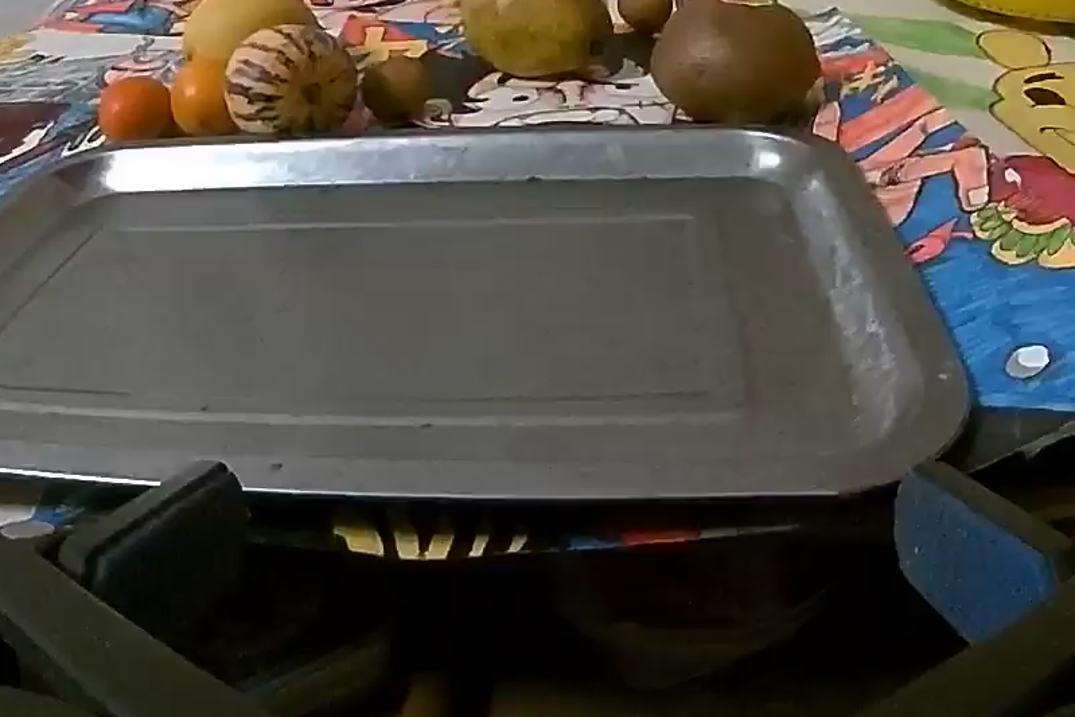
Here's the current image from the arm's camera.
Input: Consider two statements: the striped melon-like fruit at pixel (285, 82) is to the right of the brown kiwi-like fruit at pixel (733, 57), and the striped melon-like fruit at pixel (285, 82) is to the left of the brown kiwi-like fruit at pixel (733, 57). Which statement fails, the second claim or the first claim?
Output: the first claim
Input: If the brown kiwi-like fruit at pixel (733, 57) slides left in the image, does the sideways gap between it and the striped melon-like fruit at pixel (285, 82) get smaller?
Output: yes
